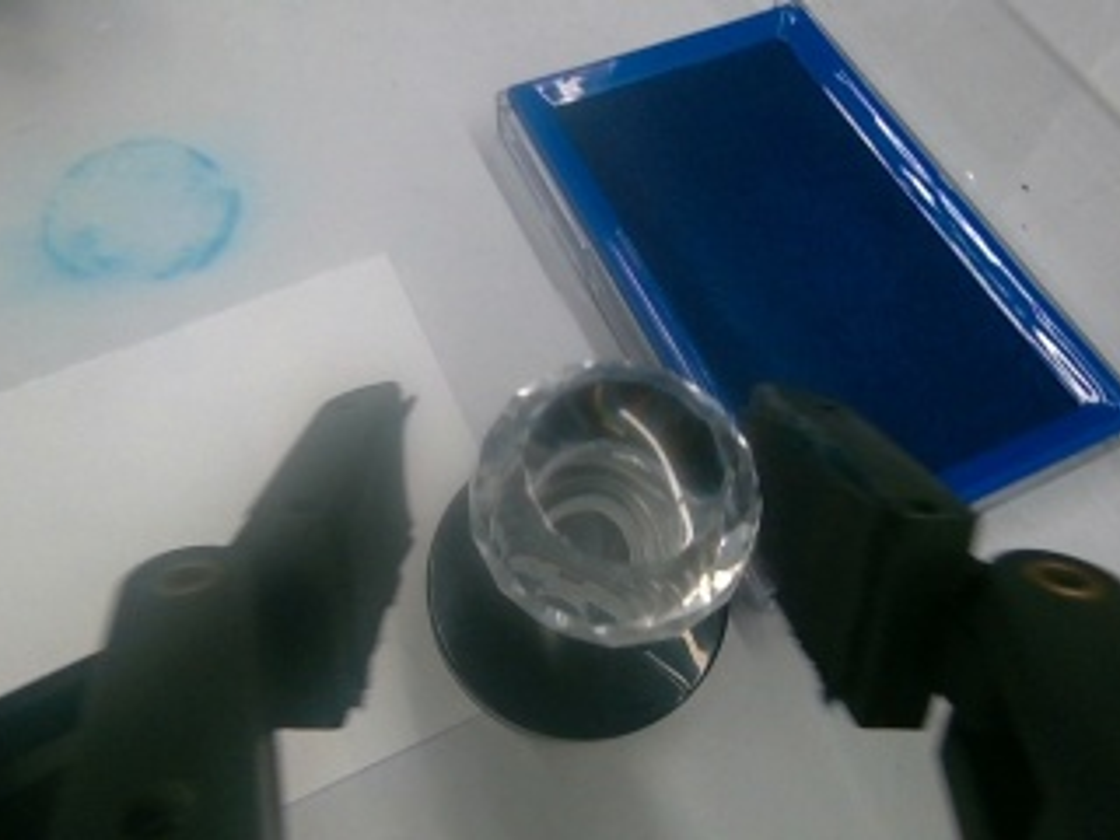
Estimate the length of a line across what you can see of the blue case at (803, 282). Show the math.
Physical span ≈ 13.1 cm
Endpoints: (616, 62), (986, 496)
Apparent span = √((986 - 616)² + (496 - 62)²) = 570 px
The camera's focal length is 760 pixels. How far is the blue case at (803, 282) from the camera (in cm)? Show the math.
Distance from the camera = focal length · physical span / apparent span = 760 · 13.1 / 570 = 17.5 cm
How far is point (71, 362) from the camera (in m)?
0.171
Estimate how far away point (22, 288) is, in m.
0.179
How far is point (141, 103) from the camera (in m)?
0.203
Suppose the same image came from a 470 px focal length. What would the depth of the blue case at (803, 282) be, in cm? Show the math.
Distance from the camera = focal length · physical span / apparent span = 470 · 13.1 / 570 = 10.8 cm
